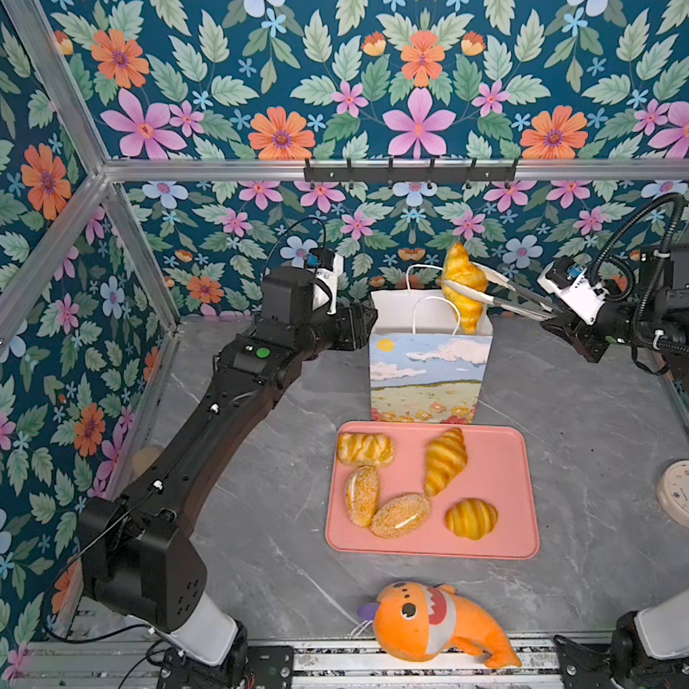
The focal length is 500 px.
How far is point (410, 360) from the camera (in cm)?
88.7
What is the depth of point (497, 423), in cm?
104.9
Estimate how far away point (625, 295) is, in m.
0.627
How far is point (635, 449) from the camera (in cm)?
101.1
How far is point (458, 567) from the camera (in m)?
0.862
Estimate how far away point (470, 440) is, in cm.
100.3
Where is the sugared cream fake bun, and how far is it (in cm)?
(398, 516), 86.6 cm
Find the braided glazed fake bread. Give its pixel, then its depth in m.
(357, 448), 0.960 m
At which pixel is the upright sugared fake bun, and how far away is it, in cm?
(362, 481), 90.2 cm
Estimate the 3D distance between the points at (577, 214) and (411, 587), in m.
0.808
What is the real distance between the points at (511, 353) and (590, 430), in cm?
24.5
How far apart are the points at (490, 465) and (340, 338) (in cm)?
43.8
